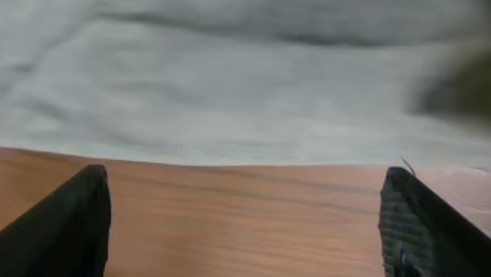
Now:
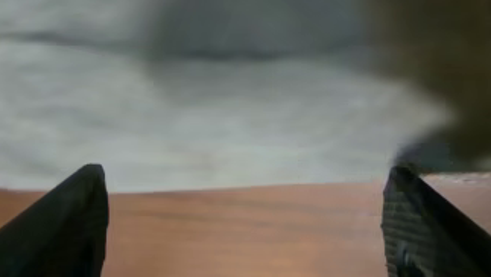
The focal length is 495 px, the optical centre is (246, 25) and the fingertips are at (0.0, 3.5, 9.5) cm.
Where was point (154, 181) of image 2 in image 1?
[231, 155]
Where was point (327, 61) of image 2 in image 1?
[424, 49]
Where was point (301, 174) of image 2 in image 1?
[381, 153]
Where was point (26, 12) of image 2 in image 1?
out of view
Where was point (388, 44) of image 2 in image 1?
[489, 35]
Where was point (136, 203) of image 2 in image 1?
[204, 177]
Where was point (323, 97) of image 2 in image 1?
[415, 84]
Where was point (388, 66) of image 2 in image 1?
[487, 55]
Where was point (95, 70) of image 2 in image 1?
[190, 50]
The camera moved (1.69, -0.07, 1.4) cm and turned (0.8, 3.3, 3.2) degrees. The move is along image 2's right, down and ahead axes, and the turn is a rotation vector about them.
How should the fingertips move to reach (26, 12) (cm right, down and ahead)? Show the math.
In image 1: out of view, so can't triangulate
Depth ~ 15.0 cm
Right of the camera = (x - centre x) * depth / focal length = (26 - 246) * 15.0 / 495 = -6.7 cm
Down from the camera = (y - centre y) * depth / focal length = (12 - 25) * 15.0 / 495 = -0.4 cm
From the fingertips = (right, down, depth) - fingertips = (-6.7, -0.4, 15.0) - (0.0, 3.5, 9.5) = (-6.7, -3.9, 5.5) cm
Would closing now pinch that exact spot? no
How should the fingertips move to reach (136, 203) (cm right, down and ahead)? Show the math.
In image 1: (204, 177)
Lens distortion: small
With the camera's turn undone = (204, 177) rotated by (-0.8, -3.3, -3.2) degrees = (184, 188)
Shift in x = 184 - 136 = 48 px
Pixels from centre = 184 - 246 = -62 px
Depth = (focal length * move right - pixels from centre * move ahead) / shift = (495 * 1.69 - (-62) * 1.4) / 48 = (836.55 - (-86.8)) / 48 = 923.35 / 48 = 19.2 cm
Right of the camera = (x - centre x) * depth / focal length = (136 - 246) * 19.2 / 495 = -4.3 cm
Down from the camera = (y - centre y) * depth / focal length = (203 - 25) * 19.2 / 495 = 6.9 cm
From the fingertips = (right, down, depth) - fingertips = (-4.3, 6.9, 19.2) - (0.0, 3.5, 9.5) = (-4.3, 3.4, 9.7) cm
Would closing now pinch that exact spot? no
